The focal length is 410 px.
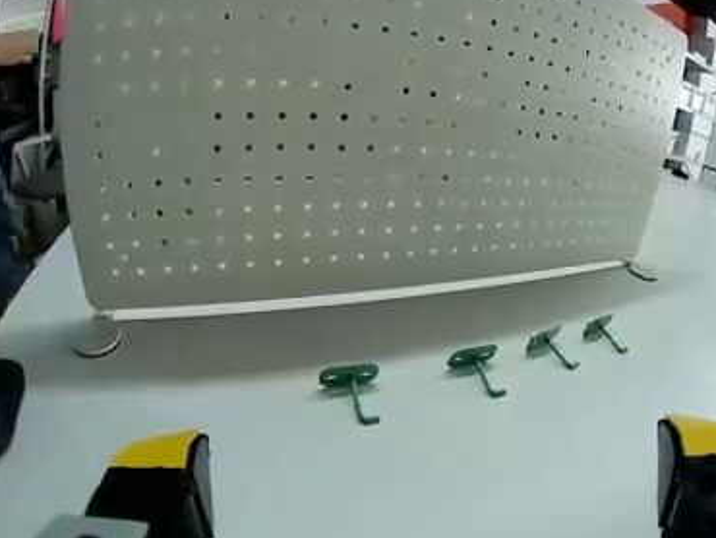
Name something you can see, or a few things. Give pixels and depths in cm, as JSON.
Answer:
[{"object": "white table", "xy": [446, 525], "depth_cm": 20.1}, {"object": "white perforated mounting plate", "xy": [349, 101], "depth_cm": 31.6}]

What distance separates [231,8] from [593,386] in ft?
1.40

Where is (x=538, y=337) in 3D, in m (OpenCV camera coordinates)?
(0.163, 0.065, 0.344)

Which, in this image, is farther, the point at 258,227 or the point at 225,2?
the point at 258,227

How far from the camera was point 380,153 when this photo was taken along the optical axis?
0.35 metres

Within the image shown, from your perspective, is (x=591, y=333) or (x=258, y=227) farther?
(x=591, y=333)

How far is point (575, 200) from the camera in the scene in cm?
43.8

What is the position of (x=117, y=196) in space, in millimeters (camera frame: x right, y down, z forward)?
(-205, -55, 296)

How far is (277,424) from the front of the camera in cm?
26.8

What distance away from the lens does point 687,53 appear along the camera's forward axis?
2637mm

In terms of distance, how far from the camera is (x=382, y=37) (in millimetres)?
296

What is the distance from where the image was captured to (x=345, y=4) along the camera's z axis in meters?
0.27

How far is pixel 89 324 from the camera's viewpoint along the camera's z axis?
1.087 ft

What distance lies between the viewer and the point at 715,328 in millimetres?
372

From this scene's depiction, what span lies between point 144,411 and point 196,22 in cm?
28.6

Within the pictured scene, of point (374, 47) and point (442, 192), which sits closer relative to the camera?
point (374, 47)

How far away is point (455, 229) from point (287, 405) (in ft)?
0.79

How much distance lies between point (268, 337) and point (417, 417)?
14.8 centimetres
